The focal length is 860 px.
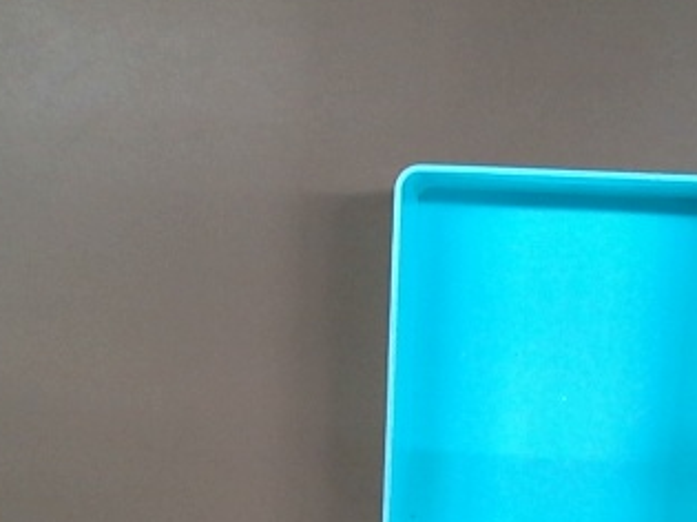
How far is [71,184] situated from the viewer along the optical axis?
2.084ft

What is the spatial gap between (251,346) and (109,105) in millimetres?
197

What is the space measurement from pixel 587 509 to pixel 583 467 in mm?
32

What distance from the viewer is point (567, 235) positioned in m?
0.599

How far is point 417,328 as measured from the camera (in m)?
0.612

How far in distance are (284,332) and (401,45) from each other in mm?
217

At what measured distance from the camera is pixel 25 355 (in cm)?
64.7

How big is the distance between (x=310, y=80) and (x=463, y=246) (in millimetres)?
156

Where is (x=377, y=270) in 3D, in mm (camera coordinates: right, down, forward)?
(21, 8, 614)

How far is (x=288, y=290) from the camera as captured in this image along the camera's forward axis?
62.2 centimetres

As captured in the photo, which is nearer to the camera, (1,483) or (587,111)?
(587,111)

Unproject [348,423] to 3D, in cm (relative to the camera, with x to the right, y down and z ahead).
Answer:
(0.0, 12.0, 62.2)

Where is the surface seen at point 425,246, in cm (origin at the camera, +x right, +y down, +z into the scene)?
(5.5, -0.9, 60.9)

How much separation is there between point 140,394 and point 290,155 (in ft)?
0.683

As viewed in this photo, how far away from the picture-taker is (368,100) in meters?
0.609

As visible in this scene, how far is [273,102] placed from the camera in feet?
2.021

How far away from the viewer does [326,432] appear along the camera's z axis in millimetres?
625

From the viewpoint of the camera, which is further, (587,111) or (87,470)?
(87,470)

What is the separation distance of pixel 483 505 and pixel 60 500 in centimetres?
32.2

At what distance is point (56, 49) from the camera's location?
2.071 feet
